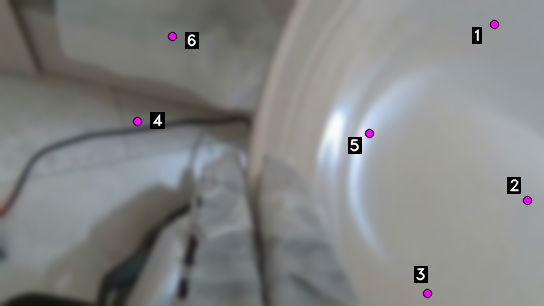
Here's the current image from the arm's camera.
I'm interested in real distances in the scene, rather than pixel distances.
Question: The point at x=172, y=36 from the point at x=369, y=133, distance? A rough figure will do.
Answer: about 577 millimetres

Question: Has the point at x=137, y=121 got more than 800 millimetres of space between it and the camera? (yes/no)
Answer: yes

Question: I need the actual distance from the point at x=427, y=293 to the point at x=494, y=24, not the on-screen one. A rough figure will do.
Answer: about 89 millimetres

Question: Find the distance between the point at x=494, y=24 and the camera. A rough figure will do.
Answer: about 180 millimetres

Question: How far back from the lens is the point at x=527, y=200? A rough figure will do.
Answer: about 194 millimetres

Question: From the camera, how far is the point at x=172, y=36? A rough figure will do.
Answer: about 704 millimetres

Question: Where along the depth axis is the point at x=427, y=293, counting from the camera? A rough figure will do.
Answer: about 182 millimetres

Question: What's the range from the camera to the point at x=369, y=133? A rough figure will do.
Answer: about 171 millimetres

